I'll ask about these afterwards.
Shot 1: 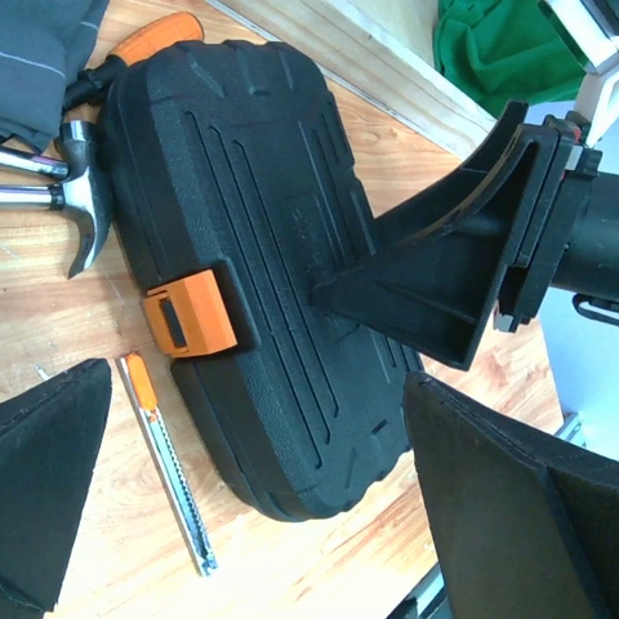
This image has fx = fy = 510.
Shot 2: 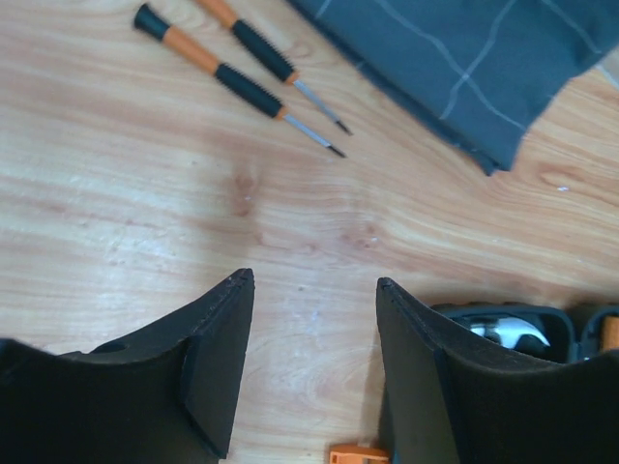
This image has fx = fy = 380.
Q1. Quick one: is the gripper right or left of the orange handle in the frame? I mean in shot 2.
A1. right

